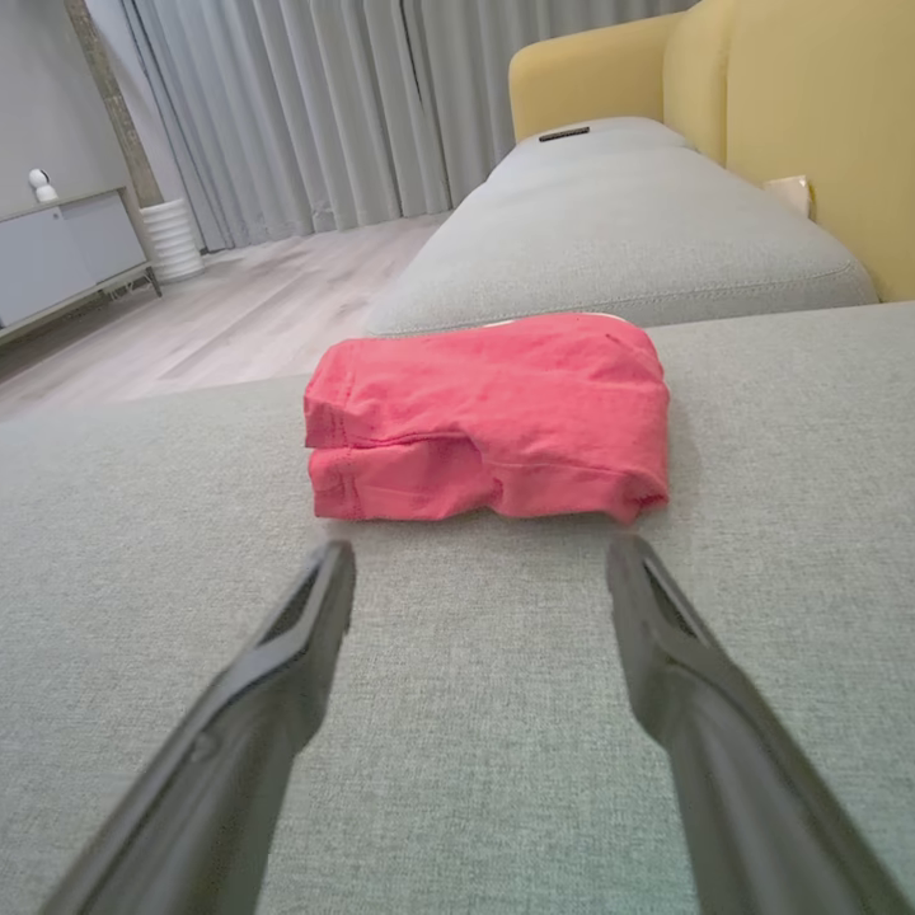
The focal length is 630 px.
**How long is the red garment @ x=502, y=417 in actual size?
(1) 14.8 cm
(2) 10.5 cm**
(1)

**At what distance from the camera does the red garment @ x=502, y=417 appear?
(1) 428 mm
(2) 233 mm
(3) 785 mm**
(2)

